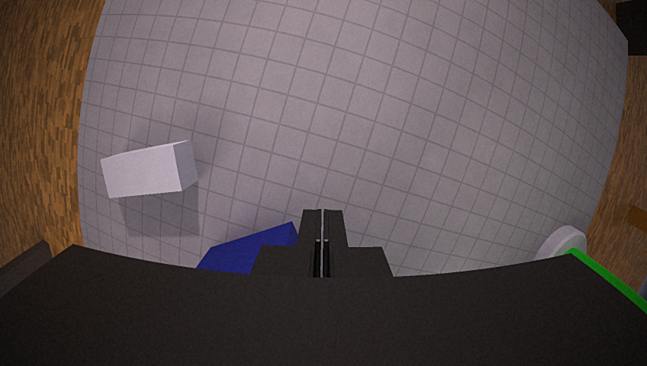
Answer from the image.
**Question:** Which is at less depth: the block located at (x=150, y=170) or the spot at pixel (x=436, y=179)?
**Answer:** the block located at (x=150, y=170)

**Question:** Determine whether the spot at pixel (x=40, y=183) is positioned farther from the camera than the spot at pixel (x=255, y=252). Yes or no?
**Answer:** yes

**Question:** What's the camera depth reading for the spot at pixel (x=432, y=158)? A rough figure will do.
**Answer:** 18 cm

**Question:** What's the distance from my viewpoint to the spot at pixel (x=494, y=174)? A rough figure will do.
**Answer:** 19 cm

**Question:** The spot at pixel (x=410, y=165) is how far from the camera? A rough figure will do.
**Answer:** 18 cm

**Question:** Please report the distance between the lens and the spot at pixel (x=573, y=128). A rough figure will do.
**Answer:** 17 cm

